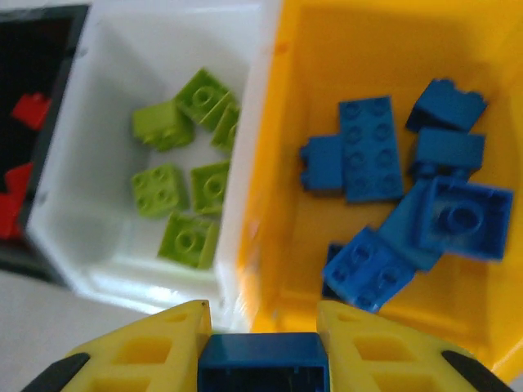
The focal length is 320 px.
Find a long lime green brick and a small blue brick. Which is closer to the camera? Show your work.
Long lime green brick: pixel (189, 240), depth ≈ 21.0 cm
Small blue brick: pixel (463, 216), depth ≈ 14.2 cm
Compare the depths: 14.2 < 21.0
Closer to the camera: small blue brick
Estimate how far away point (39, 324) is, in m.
0.25
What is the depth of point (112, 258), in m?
0.22
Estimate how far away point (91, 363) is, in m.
0.06
